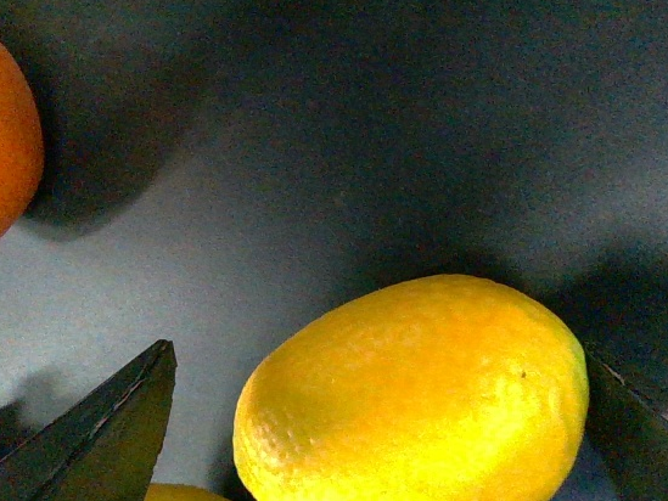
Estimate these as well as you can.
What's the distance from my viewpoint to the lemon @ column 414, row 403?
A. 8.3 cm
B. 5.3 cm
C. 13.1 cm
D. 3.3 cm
A.
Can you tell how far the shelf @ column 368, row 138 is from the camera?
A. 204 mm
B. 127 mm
B.
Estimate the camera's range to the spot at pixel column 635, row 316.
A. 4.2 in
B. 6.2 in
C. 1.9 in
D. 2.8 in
A.
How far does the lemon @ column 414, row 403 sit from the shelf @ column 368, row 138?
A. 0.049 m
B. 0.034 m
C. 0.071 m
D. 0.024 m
C.
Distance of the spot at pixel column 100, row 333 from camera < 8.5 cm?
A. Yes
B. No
B.
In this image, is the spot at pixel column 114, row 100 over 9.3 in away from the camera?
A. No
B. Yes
A.
